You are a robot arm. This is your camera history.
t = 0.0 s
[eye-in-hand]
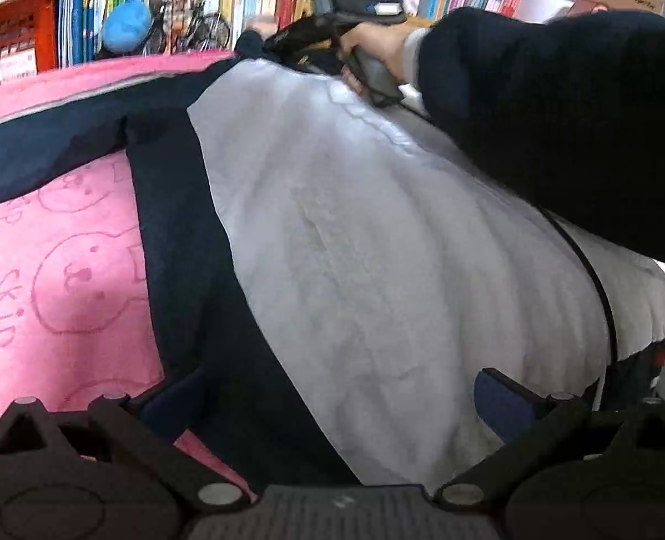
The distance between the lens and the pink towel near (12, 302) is 15.7 centimetres.
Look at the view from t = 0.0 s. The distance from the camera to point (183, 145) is 25.5 centimetres.
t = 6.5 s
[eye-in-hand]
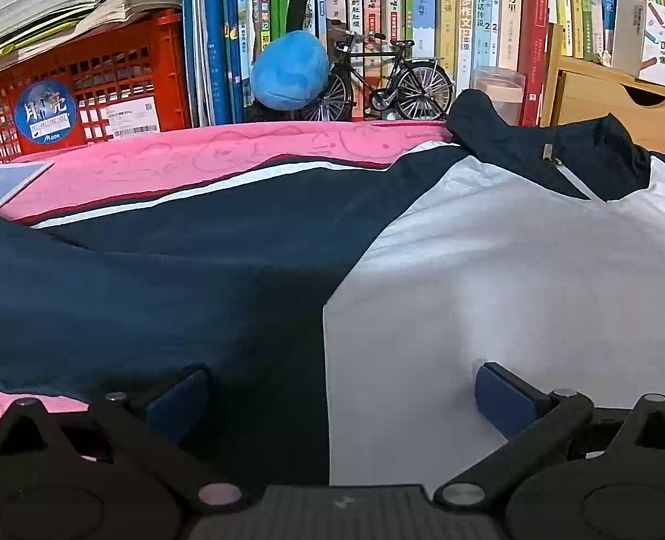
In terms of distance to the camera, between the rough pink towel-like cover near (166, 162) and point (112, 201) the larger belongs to the rough pink towel-like cover near (166, 162).
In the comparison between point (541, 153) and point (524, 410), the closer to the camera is point (524, 410).
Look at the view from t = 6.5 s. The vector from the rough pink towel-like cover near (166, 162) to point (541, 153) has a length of 31.7 centimetres.
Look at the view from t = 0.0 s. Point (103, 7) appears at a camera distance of 42.2 centimetres.
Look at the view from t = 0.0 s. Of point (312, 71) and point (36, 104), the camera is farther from point (312, 71).
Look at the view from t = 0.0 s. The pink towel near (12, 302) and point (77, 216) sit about 7.4 centimetres from each other.
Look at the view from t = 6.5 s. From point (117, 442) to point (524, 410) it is 10.0 centimetres.
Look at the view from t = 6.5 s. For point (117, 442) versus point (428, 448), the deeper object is point (428, 448).
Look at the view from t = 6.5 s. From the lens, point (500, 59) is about 36.8 centimetres away.
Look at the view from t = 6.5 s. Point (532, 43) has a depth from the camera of 33.2 centimetres.
